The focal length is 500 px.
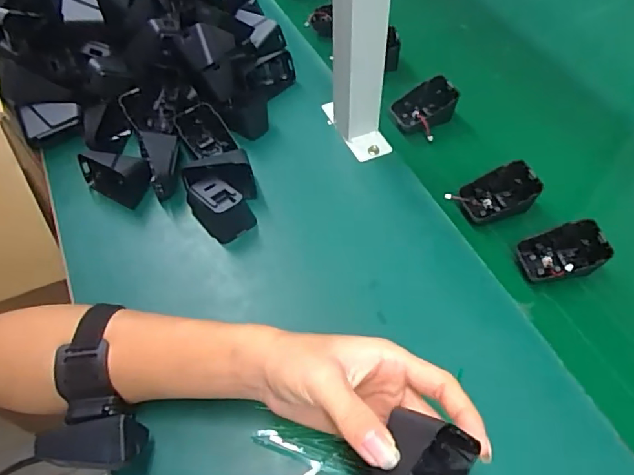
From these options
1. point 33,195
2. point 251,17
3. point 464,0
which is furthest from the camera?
point 464,0

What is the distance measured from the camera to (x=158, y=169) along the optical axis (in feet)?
1.634

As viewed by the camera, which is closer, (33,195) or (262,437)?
(262,437)

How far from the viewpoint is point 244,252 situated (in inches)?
18.98

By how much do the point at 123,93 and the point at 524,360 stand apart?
47.3cm

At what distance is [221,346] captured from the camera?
13.66 inches

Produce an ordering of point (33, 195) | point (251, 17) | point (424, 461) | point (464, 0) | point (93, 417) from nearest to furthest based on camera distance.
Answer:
point (424, 461)
point (93, 417)
point (33, 195)
point (251, 17)
point (464, 0)

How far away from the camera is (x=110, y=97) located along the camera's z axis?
537mm

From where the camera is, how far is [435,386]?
1.012ft

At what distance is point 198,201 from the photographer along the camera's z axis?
0.494 meters

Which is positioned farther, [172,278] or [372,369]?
[172,278]

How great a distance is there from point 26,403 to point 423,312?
1.052 ft

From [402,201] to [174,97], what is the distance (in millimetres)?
269

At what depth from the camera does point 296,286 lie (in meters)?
0.457

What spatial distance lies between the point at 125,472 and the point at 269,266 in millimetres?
202

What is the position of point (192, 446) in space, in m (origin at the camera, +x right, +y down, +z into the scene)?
(-0.093, 0.157, 0.377)

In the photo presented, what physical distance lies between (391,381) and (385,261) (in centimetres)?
16.4

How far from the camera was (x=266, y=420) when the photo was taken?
15.24 inches

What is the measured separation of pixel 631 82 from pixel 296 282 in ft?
1.829

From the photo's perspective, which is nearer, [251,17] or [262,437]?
[262,437]

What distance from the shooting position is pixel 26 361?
37.2 cm

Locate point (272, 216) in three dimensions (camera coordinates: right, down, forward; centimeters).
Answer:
(-4.5, -2.1, 50.9)

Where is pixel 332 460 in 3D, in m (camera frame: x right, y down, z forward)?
(0.011, 0.164, 0.371)
